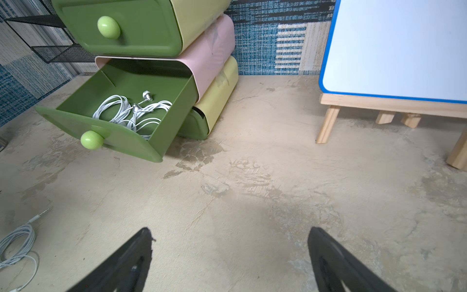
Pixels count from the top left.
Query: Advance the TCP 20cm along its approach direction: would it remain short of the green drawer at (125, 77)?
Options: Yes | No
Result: Yes
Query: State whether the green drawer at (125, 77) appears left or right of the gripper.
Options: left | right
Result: left
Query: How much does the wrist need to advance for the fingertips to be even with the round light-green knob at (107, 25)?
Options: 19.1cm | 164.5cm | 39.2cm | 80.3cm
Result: 19.1cm
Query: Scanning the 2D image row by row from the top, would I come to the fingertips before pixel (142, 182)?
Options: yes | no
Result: no
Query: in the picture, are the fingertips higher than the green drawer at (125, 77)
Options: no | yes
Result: no
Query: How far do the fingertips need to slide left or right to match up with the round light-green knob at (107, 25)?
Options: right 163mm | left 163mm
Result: left 163mm
